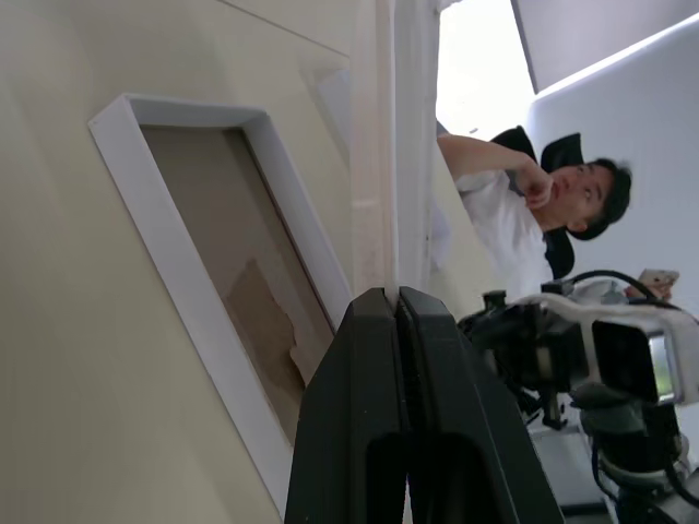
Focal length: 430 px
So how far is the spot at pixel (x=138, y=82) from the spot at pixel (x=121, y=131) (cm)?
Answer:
3.9 cm
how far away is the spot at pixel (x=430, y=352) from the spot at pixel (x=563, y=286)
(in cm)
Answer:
27.3 cm
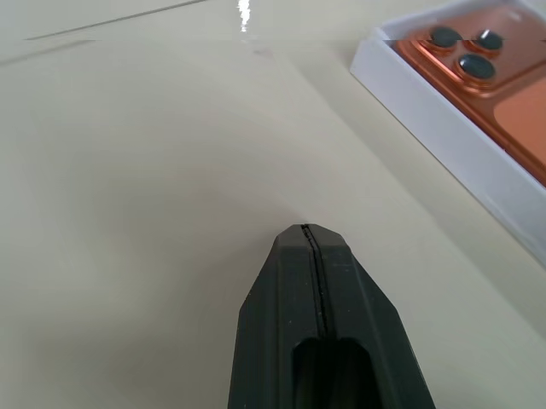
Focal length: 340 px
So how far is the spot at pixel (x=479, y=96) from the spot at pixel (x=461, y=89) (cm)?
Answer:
0.7 cm
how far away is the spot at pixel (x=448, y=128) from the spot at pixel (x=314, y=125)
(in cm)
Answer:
4.9 cm
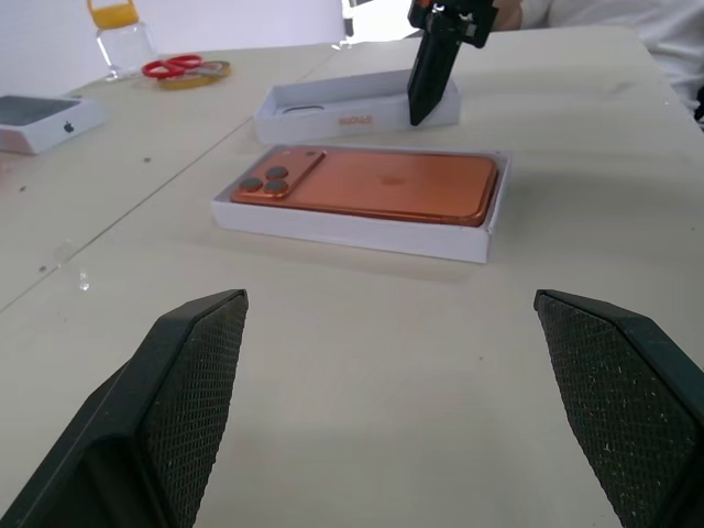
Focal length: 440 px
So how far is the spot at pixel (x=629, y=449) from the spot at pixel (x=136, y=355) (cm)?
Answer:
8.0 cm
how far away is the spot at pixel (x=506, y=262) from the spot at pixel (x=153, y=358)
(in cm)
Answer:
18.7 cm
